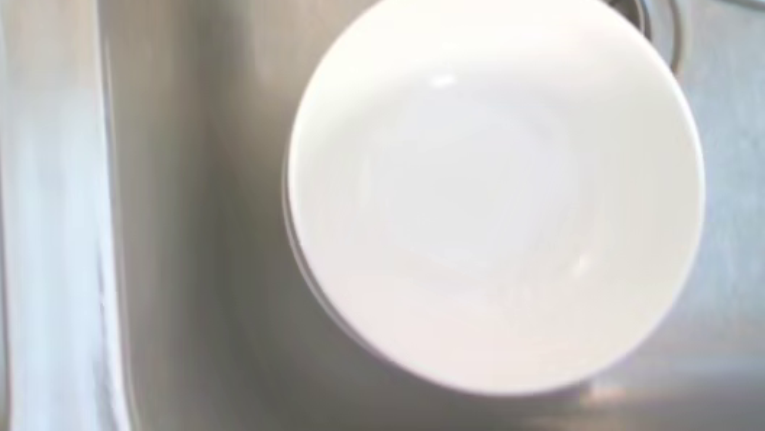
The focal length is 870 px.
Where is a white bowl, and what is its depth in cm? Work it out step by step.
Pixel: (496, 164)
Edge pixels: (298, 115), (696, 248)
Apparent span = sqrt((696 - 298)^2 + (248 - 115)^2) = 420 px
Real span: about 15.4 cm
Distance from the camera = focal length * real span / apparent span = 870 * 15.4 / 420 = 31.9 cm
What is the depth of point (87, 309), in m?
0.227
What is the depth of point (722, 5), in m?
0.435
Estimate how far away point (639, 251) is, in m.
0.327
